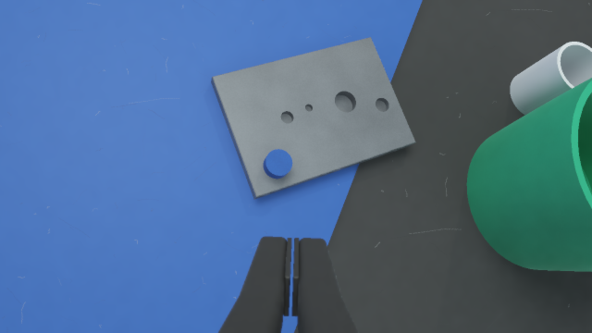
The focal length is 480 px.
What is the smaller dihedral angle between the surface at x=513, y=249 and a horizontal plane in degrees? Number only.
86

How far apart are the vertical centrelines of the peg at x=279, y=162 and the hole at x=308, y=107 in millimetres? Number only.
44

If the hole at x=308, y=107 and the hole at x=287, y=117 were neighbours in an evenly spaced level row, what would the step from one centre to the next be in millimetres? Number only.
16

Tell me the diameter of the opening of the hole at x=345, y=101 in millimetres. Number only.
15

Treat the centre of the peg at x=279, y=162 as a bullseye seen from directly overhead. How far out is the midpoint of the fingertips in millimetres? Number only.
67

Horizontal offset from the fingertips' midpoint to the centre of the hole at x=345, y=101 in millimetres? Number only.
129

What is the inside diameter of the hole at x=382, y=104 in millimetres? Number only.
10

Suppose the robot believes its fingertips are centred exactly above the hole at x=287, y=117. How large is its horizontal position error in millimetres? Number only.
99

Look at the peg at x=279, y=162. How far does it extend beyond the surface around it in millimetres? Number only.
8

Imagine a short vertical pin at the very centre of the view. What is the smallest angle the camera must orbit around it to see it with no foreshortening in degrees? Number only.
70

